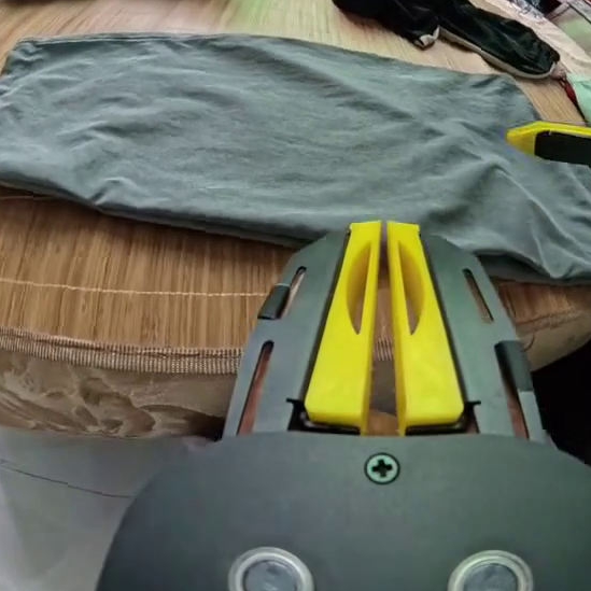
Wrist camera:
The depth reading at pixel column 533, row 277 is 25.2 cm.
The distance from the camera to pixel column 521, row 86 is 45.9 cm.
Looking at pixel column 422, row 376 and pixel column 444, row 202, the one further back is pixel column 444, row 202.
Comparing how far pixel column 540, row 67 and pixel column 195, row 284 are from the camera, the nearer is pixel column 195, row 284.
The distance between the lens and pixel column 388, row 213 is 24.2 cm.
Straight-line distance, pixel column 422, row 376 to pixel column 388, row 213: 20.0 cm.
